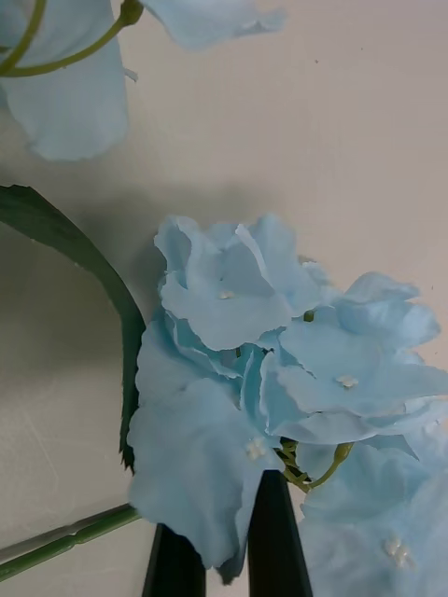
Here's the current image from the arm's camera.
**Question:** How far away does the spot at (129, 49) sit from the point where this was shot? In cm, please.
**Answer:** approximately 13.0 centimeters

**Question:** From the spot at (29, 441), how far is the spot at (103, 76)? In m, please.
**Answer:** approximately 0.128 meters

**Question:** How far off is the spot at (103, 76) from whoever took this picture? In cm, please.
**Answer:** approximately 9.0 centimeters

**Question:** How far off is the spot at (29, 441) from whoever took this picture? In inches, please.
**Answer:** approximately 5.5 inches

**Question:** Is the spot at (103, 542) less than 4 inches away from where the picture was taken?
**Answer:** no

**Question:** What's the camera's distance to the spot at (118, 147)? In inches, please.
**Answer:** approximately 5.3 inches

